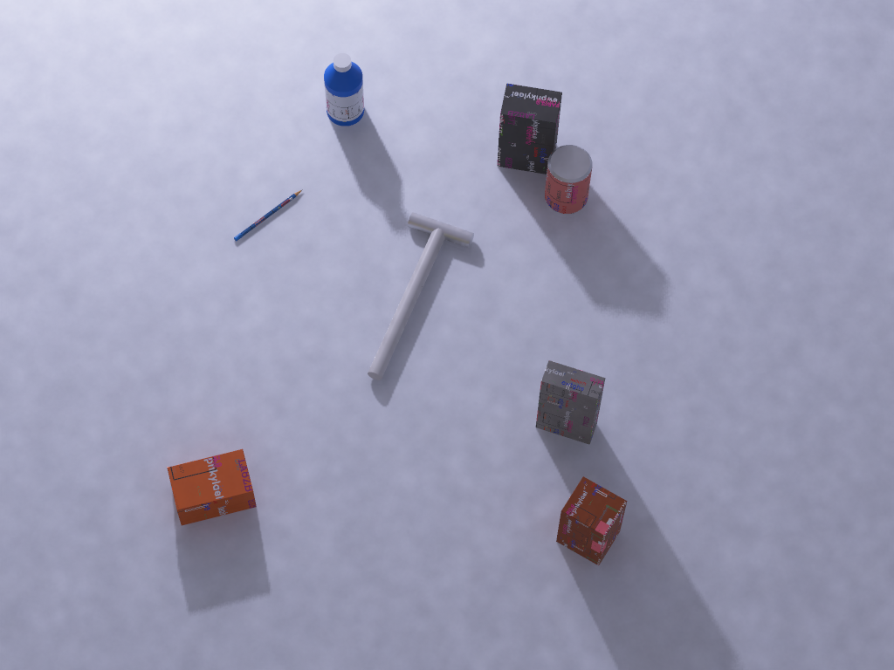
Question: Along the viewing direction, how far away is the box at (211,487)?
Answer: 3.08 meters

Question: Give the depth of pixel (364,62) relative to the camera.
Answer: 3.52 meters

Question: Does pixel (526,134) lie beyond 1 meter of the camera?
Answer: yes

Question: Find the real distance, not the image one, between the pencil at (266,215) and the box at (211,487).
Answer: 0.53 meters

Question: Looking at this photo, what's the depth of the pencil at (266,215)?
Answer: 3.37 meters

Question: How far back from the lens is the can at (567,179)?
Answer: 3.29 meters

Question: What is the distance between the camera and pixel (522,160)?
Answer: 3.39 meters

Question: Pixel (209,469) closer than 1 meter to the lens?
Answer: no

